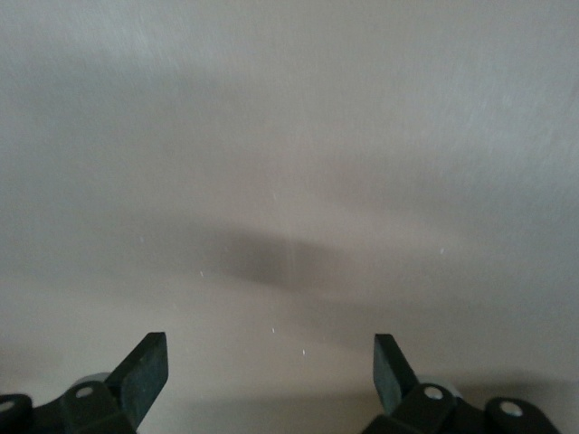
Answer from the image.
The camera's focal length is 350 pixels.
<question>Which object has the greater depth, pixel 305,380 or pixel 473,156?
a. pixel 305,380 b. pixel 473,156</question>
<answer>a</answer>
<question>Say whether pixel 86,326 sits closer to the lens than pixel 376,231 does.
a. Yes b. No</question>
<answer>b</answer>
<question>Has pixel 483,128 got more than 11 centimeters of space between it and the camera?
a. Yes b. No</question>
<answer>a</answer>
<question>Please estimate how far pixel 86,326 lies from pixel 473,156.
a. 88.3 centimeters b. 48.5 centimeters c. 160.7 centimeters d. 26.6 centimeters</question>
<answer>d</answer>
